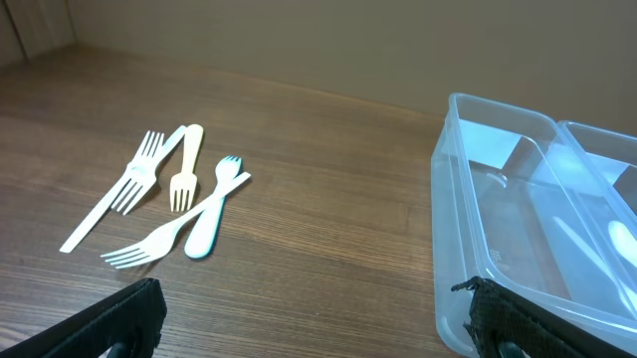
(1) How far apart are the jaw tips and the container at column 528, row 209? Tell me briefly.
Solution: That's about 416 mm.
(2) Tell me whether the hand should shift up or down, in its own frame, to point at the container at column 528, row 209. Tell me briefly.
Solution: Move down.
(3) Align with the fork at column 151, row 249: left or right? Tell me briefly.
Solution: Confirmed: left.
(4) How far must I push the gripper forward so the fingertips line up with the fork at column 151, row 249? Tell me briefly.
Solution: Approx. 153 mm.
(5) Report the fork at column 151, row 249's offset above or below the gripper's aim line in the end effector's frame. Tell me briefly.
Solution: Move the gripper 105 mm down.
